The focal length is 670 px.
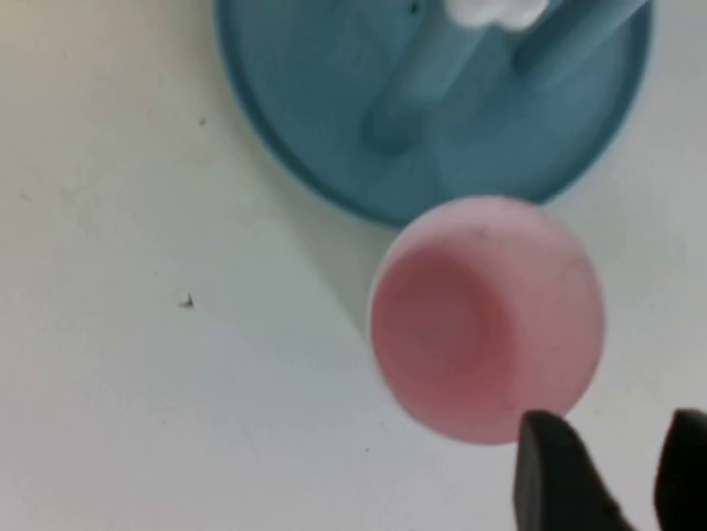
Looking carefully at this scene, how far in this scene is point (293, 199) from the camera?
291 millimetres

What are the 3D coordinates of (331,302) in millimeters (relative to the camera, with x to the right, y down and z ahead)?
(-9, 10, 294)

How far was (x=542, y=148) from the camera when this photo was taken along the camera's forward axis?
0.300 meters

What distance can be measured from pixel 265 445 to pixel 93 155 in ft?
0.468

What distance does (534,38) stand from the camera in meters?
0.271

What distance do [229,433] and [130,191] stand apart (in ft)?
0.364

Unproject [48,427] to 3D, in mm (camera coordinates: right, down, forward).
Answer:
(-126, 61, 280)

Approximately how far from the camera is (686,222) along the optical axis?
0.311 meters

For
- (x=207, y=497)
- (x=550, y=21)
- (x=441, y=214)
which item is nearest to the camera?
(x=441, y=214)

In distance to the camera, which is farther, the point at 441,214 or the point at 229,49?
the point at 229,49

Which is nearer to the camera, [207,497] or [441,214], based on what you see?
[441,214]

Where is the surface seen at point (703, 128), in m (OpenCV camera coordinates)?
(0.161, -0.069, 0.310)

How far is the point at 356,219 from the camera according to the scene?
29.4 cm

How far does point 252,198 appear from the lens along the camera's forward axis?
0.289 meters

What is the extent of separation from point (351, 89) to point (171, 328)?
0.128 m

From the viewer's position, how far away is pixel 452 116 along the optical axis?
0.295 m

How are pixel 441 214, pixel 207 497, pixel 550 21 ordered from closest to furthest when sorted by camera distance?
pixel 441 214, pixel 550 21, pixel 207 497

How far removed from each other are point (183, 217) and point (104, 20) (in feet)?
0.285

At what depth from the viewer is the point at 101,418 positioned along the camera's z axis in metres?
0.284

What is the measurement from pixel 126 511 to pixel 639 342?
238 mm

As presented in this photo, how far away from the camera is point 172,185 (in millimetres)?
285

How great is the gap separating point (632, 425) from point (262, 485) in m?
0.170

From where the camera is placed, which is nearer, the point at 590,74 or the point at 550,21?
the point at 550,21
